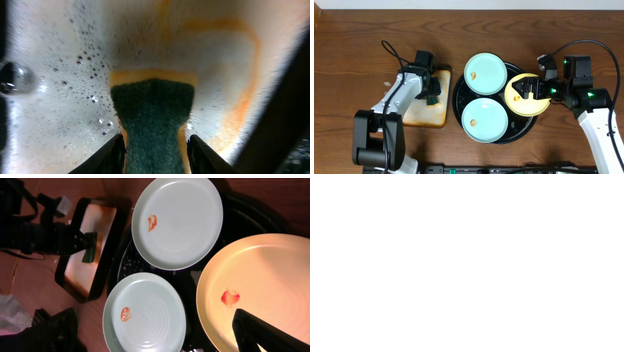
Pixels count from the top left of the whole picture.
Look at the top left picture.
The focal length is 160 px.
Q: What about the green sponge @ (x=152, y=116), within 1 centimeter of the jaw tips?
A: no
